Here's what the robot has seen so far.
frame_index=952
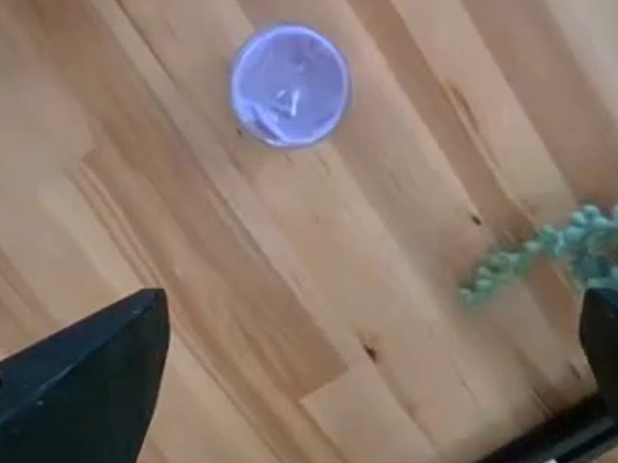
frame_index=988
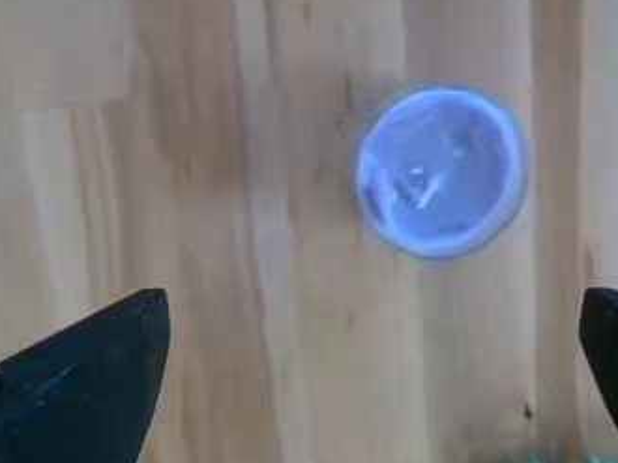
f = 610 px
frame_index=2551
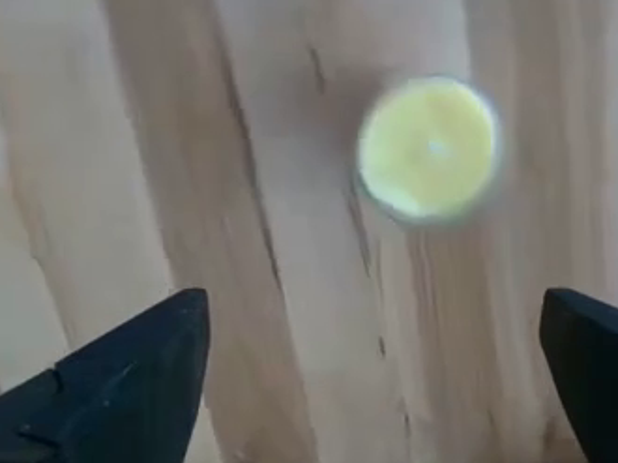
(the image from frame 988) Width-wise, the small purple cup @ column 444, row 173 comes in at 5.2 centimetres.
